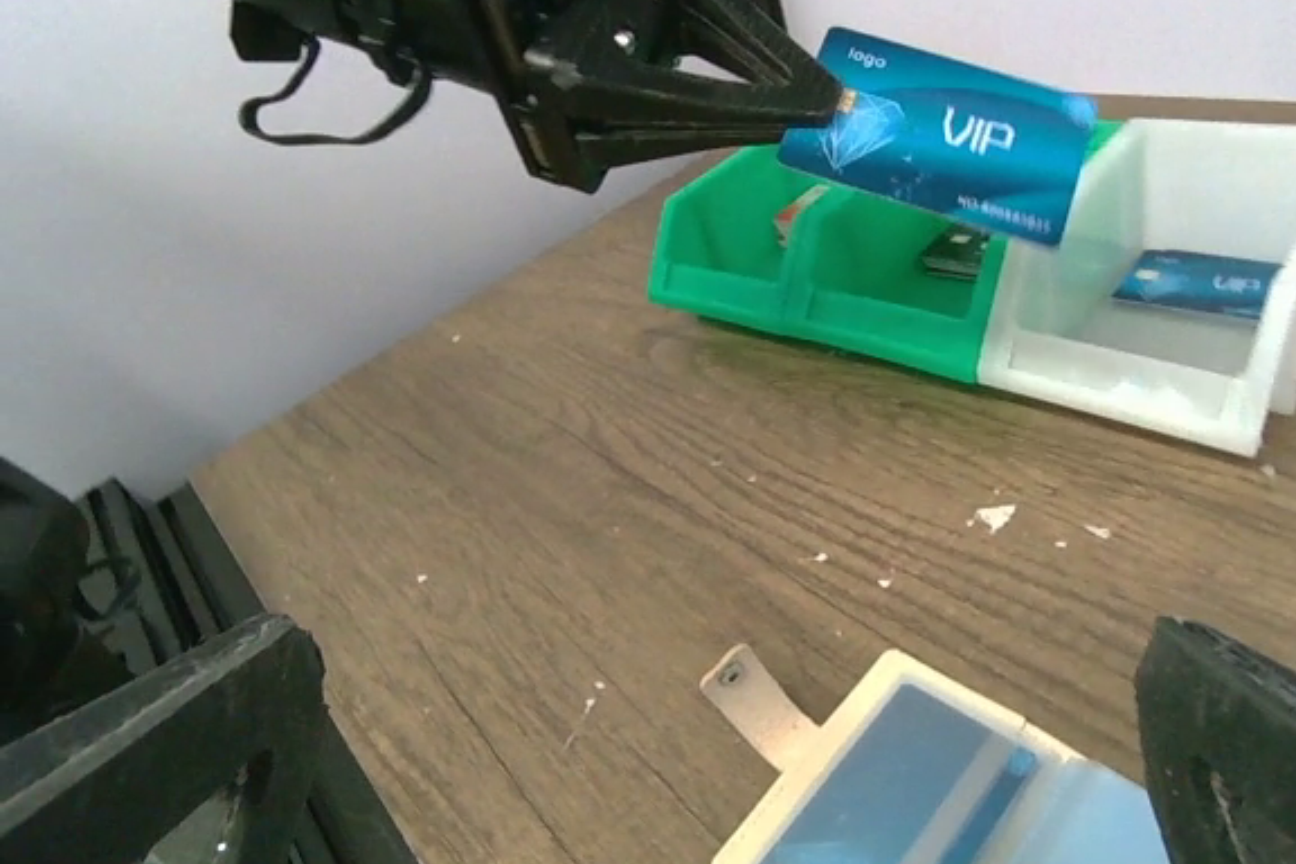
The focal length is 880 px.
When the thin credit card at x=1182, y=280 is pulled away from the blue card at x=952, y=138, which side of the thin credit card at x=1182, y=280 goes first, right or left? right
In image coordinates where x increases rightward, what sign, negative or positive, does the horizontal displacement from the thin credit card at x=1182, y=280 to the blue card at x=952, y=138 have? negative
